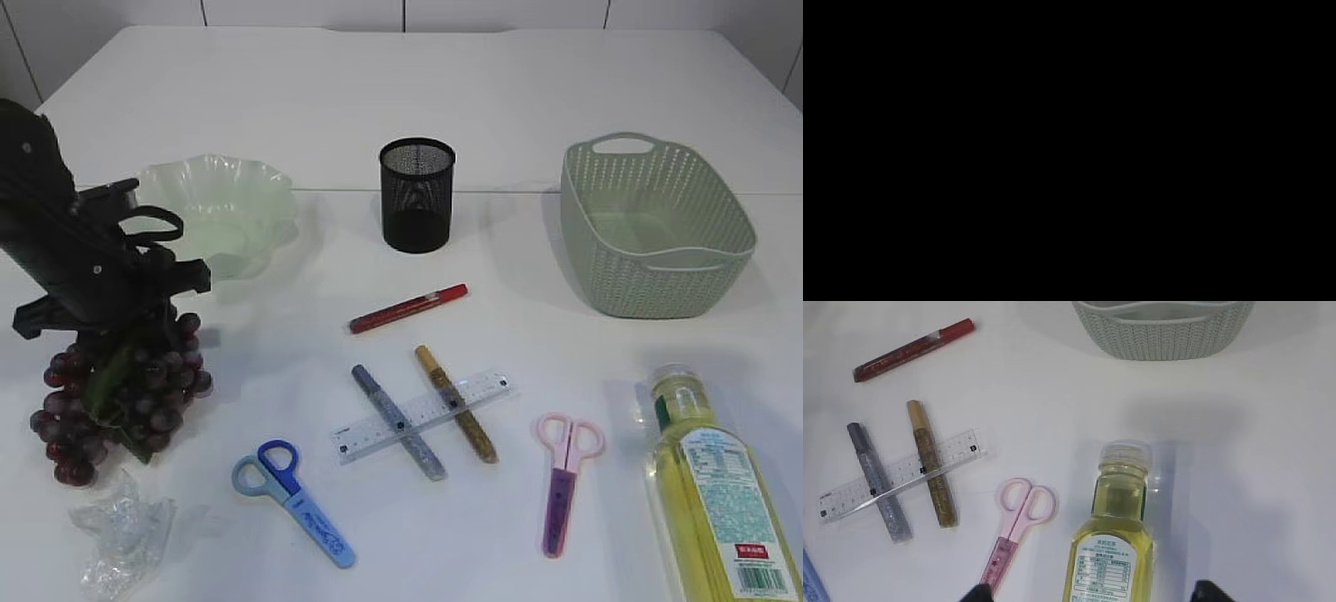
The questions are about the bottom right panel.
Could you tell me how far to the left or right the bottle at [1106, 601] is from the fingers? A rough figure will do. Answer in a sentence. The side offset from the fingertips to the bottle at [1106, 601] works out to 13 mm to the right.
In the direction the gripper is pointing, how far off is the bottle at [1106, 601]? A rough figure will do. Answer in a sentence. The axial distance from the jaws to the bottle at [1106, 601] is 146 mm.
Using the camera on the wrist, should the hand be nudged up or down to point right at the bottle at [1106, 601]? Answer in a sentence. In image space, the end effector points at the bottle at [1106, 601] after moving down.
